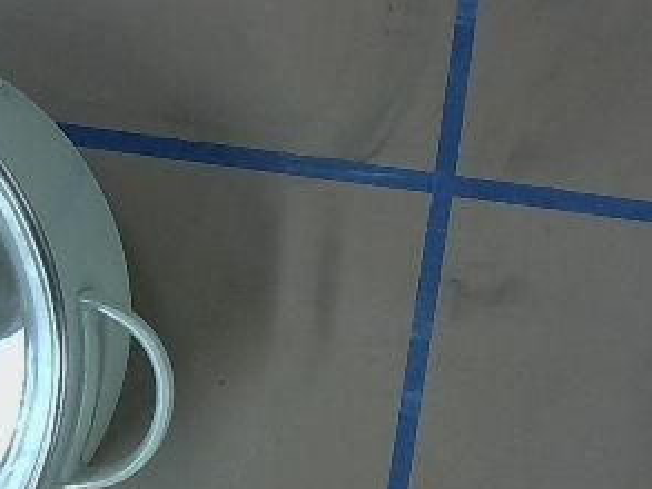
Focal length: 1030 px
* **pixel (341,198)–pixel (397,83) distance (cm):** 6.0
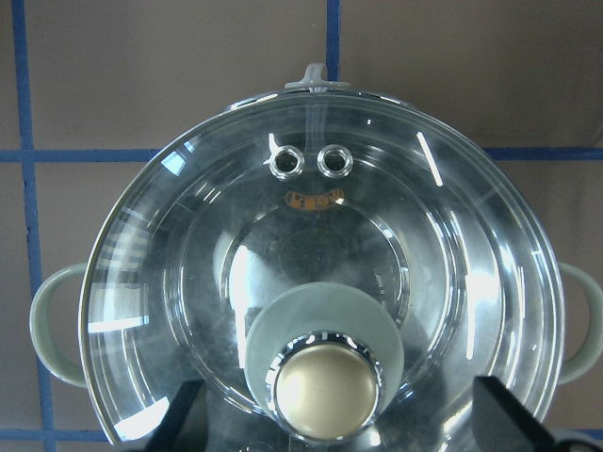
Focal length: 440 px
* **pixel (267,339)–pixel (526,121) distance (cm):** 27.5
